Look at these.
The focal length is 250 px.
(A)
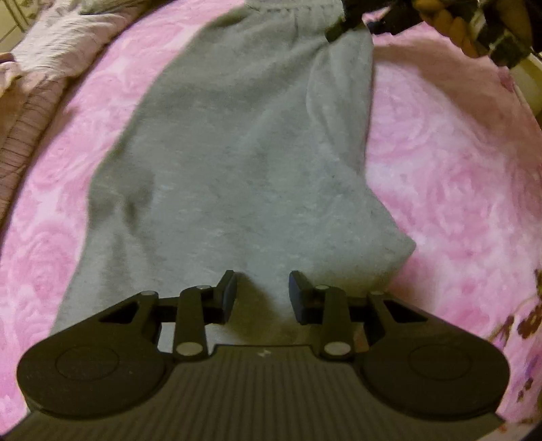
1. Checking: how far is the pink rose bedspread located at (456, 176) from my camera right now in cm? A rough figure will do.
17
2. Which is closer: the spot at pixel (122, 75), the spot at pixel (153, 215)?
spot at pixel (153, 215)
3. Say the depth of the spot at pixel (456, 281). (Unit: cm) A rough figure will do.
14
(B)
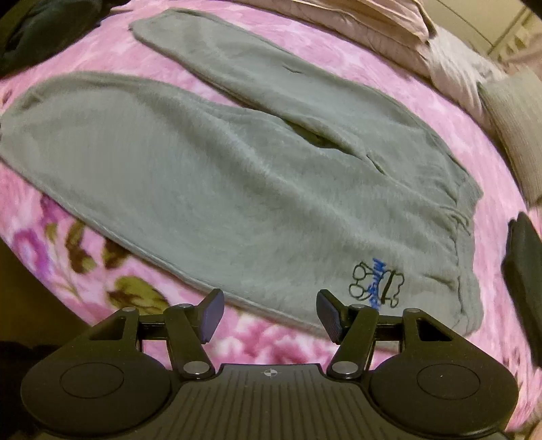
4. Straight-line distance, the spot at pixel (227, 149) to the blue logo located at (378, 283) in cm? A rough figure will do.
23
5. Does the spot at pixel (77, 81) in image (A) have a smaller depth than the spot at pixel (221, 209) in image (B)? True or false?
False.
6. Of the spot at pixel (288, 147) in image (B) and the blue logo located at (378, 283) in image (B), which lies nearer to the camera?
blue logo located at (378, 283) in image (B)
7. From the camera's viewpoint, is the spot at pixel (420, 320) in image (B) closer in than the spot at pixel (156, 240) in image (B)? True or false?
True.
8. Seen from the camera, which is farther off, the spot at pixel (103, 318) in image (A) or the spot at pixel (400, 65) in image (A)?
spot at pixel (400, 65) in image (A)
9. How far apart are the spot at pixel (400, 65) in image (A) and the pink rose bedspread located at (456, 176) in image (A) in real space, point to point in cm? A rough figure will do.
15
